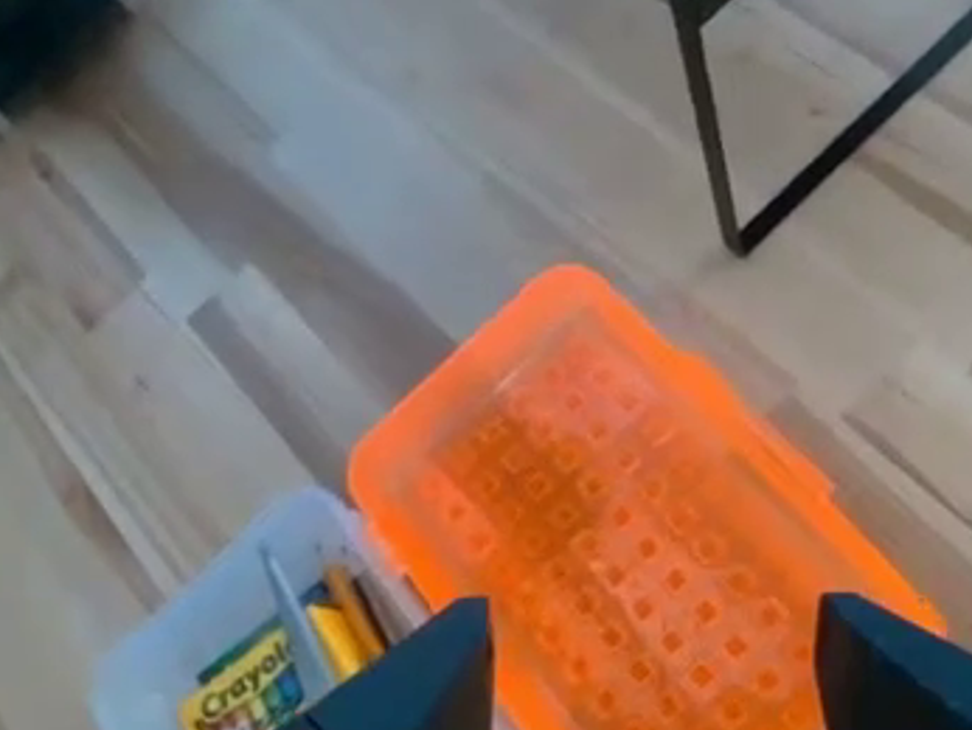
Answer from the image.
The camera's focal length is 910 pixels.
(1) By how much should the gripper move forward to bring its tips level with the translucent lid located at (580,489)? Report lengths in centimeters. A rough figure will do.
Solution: 25 cm in the pointing direction.
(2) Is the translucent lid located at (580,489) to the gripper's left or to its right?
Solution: Easy: left.
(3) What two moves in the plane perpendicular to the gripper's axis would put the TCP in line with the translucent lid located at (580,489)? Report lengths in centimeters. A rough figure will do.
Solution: Shift 1 cm to the left and 8 cm down.
